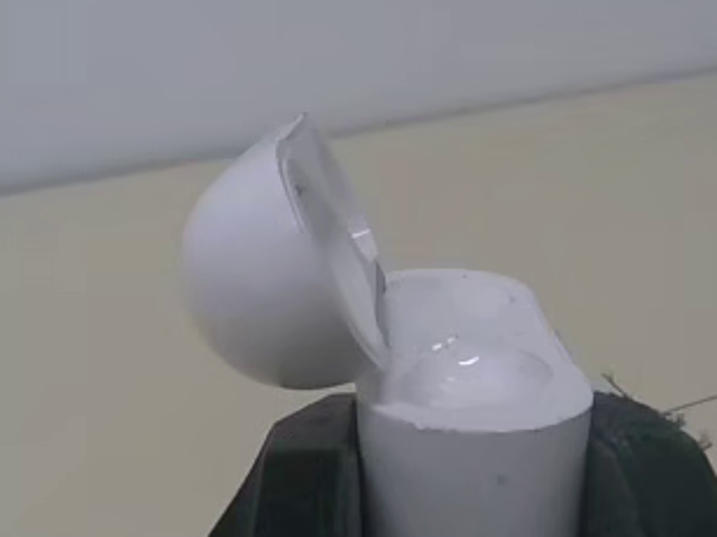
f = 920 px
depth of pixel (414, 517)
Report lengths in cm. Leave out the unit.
7.6

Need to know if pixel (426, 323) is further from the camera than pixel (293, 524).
Yes.

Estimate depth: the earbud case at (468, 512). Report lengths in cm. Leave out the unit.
7.5

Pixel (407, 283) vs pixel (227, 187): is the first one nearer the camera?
No.

